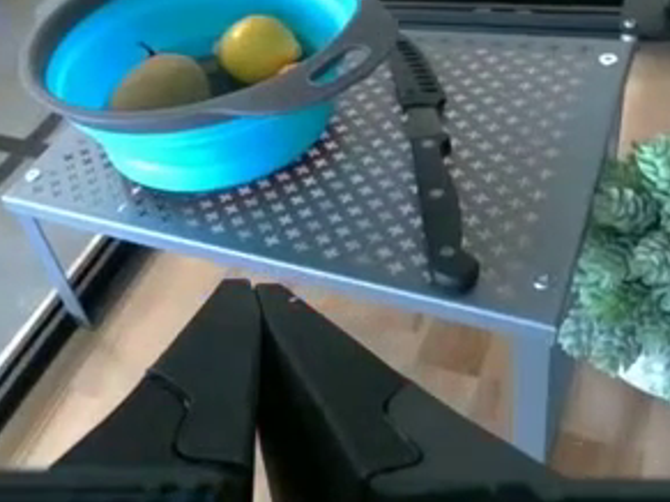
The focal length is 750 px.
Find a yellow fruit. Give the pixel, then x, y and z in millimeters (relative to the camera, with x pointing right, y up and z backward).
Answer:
(259,47), at (-46, 123, -444)

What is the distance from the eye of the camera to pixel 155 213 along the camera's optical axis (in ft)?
1.33

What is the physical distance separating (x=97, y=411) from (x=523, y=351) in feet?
0.91

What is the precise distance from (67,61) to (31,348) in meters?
0.21

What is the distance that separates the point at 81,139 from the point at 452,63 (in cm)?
23.7

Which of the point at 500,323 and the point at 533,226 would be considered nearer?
the point at 500,323

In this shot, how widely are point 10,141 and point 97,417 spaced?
2.05m

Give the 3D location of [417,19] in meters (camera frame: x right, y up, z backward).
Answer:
(0.078, 0.226, -0.744)

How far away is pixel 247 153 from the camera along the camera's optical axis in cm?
37.6

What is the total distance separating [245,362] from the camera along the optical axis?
8.0 centimetres

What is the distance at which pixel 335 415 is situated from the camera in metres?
0.07

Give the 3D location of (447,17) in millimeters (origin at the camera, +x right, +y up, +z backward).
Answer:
(106, 226, -741)

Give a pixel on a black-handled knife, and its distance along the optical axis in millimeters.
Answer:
(431, 178), 384 millimeters

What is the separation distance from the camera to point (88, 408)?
481mm

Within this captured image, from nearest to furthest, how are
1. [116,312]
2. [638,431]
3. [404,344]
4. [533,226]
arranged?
[533,226], [638,431], [404,344], [116,312]

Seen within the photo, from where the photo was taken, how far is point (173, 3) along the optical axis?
1.539ft

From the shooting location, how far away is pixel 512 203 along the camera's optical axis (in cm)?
37.9

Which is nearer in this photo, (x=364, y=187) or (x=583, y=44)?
(x=364, y=187)

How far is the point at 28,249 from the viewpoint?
188.7 cm
